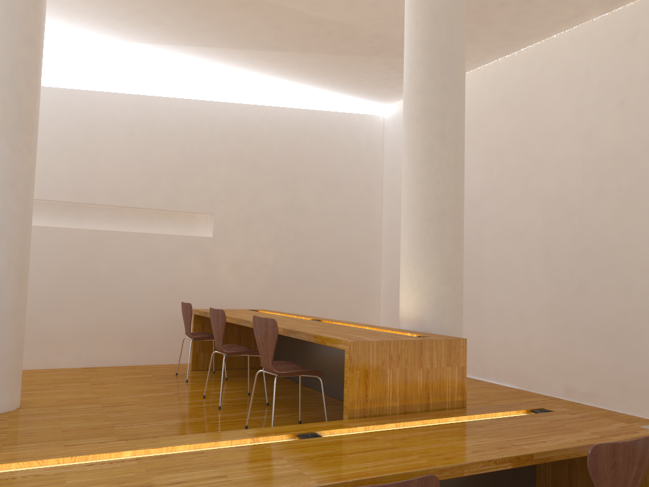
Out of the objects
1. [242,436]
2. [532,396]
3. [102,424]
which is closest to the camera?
[242,436]

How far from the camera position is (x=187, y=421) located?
11.7ft

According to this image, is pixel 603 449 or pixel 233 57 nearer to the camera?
pixel 603 449

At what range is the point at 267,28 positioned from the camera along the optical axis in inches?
203

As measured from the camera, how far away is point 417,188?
12.3 ft

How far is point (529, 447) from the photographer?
237 cm

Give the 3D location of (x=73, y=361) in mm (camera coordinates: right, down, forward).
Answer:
(-2482, 1167, 5550)

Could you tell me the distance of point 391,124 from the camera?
7.22m

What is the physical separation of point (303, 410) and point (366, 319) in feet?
10.6

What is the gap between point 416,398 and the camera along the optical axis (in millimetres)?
2985

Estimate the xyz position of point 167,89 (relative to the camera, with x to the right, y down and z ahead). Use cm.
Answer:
(-175, -171, 623)

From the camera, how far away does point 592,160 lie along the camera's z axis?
14.9 feet

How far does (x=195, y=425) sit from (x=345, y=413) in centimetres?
114

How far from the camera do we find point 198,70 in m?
6.27

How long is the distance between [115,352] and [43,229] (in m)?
1.41

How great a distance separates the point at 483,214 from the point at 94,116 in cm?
408

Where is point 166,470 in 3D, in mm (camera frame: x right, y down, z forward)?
(-550, 788, 1955)

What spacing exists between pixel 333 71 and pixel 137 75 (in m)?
2.13

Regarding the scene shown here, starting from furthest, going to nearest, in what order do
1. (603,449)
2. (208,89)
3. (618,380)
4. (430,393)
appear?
(208,89) > (618,380) > (430,393) > (603,449)

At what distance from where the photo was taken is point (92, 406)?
12.9ft

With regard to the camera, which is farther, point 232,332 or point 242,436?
point 232,332

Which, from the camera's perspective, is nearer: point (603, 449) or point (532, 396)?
point (603, 449)

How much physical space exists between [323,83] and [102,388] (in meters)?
4.04
